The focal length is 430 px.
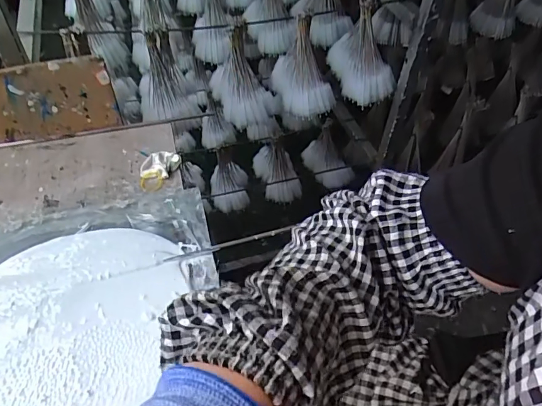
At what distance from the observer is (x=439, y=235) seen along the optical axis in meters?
0.29

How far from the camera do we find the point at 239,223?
4.627 ft

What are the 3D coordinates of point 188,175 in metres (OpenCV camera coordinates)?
(-0.234, -0.077, 1.228)

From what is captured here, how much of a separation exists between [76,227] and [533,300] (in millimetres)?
491

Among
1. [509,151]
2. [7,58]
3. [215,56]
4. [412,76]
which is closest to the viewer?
[509,151]

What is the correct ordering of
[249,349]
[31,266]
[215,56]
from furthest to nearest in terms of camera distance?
1. [215,56]
2. [31,266]
3. [249,349]

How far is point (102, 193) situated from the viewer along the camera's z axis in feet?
1.92

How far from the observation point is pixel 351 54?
937 millimetres

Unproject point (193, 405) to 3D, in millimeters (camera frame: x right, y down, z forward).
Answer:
(-32, 83, 178)

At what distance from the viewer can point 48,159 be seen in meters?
0.61

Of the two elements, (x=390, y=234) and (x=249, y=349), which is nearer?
(x=249, y=349)

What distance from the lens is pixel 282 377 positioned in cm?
20.3

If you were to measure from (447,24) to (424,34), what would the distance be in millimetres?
221

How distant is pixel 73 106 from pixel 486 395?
615 mm

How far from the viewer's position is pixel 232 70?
854 millimetres

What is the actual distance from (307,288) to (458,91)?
1.27 m

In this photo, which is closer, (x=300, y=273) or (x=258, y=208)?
(x=300, y=273)

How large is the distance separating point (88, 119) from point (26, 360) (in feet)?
1.15

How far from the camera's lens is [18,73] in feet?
1.89

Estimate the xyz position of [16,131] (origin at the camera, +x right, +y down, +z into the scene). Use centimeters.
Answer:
(-36.6, -10.4, 62.4)

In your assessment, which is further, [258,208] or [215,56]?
[258,208]

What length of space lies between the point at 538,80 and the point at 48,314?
1553 mm

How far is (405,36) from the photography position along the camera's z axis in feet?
3.10
